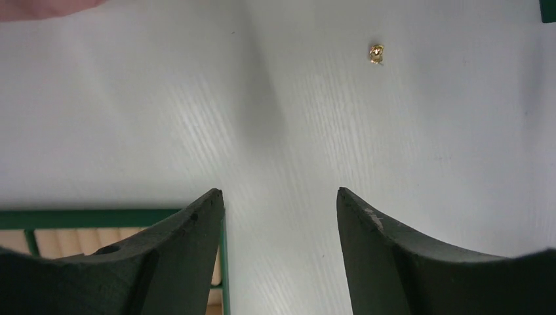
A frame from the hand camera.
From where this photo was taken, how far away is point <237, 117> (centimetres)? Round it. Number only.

22

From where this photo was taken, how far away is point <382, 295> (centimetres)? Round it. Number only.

8

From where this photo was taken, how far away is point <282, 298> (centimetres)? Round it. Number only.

29

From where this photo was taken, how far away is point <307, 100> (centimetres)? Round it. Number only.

22

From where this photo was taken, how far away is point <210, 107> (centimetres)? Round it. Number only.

21

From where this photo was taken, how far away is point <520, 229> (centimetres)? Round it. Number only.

28

